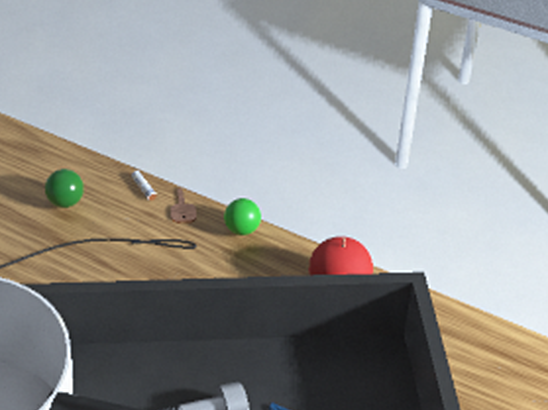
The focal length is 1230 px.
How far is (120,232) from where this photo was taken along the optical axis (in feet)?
4.345

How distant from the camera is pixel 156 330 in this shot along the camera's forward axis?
1.194 m

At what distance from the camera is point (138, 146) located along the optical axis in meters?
2.816

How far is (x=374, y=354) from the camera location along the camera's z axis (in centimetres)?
120.8

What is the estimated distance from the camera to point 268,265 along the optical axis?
1.297 m

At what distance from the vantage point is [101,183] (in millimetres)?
1383

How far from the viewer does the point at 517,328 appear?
124.7 centimetres

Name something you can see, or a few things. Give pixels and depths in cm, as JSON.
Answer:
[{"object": "ball", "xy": [63, 189], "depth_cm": 132.0}, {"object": "bolt", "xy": [213, 409], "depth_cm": 111.2}]

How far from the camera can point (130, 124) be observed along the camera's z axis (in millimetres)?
2875
